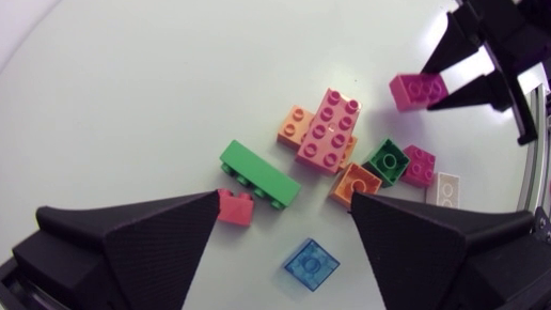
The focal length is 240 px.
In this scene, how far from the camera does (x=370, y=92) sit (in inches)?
9.27

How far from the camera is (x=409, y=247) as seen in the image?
0.068m

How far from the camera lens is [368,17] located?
0.267 meters

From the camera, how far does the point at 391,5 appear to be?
10.96 inches

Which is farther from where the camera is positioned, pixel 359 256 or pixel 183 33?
pixel 183 33

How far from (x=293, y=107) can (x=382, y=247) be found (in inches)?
5.74

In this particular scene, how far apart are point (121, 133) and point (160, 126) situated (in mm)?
48

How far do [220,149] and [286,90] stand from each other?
0.280 feet

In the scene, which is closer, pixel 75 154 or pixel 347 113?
pixel 347 113

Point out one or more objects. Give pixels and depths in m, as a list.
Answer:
- small red brick [233,207]: 0.173 m
- small pink brick [418,165]: 0.193 m
- long green brick [260,173]: 0.179 m
- magenta brick [418,90]: 0.189 m
- white brick [446,188]: 0.190 m
- dark green brick [387,159]: 0.201 m

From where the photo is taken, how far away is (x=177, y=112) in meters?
0.221

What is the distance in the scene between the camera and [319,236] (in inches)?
7.83

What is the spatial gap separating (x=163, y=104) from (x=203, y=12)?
0.437 feet

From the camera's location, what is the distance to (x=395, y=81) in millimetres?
196

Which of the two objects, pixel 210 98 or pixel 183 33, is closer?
pixel 210 98

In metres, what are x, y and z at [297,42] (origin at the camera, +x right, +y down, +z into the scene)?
(0.024, -0.124, 0.248)

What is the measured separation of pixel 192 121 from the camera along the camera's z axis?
0.722 feet

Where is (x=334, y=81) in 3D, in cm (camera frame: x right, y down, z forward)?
(6.1, -7.5, 23.7)
